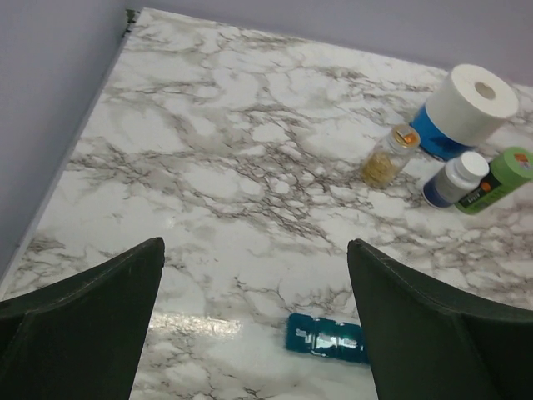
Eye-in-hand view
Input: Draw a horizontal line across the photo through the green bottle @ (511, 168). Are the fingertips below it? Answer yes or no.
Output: Yes.
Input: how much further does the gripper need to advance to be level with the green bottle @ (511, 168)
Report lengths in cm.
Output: 21.3 centimetres along the approach axis.
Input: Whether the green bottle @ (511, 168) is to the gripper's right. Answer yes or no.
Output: Yes.
